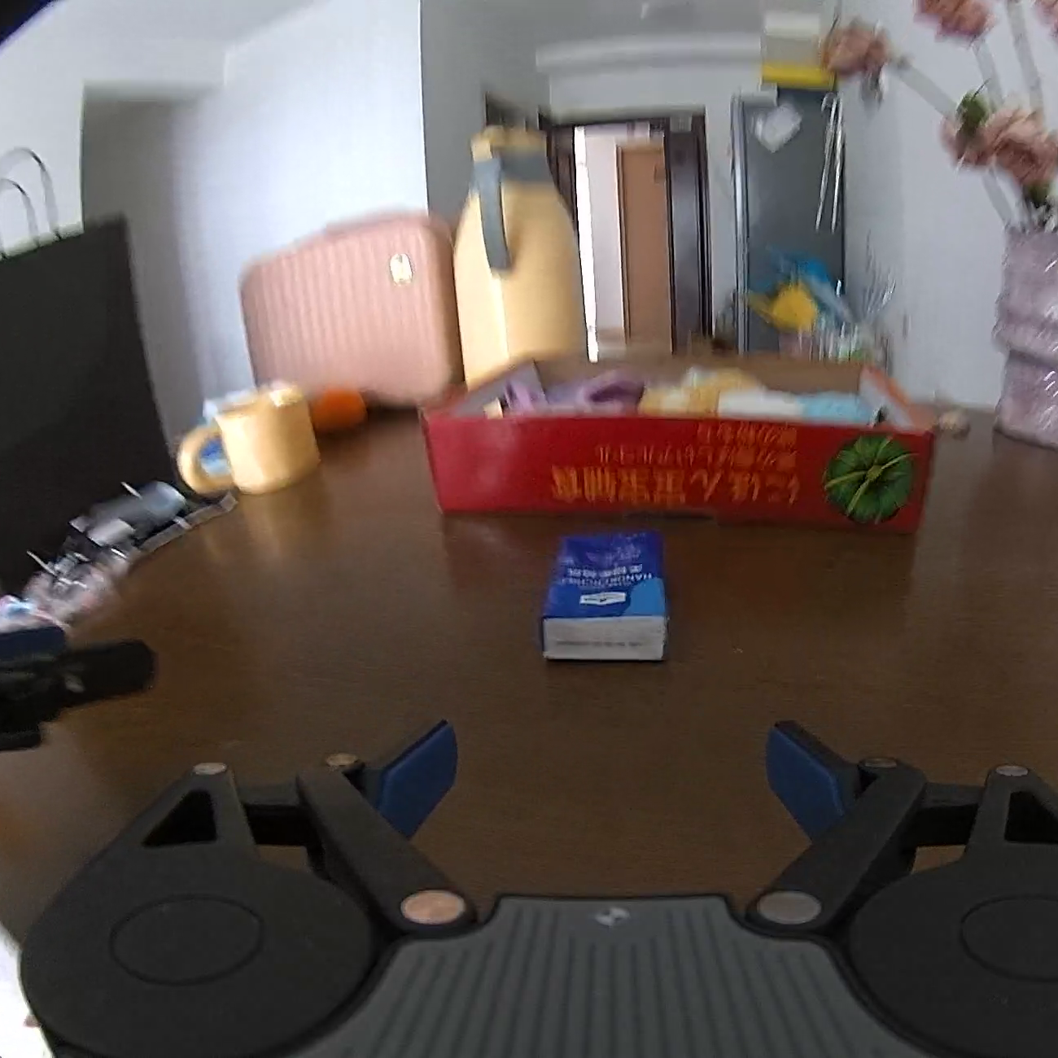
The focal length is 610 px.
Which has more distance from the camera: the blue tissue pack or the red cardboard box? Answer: the red cardboard box
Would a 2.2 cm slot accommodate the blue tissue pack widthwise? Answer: no
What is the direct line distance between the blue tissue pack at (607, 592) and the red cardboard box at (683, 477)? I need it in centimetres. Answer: 12.8 cm
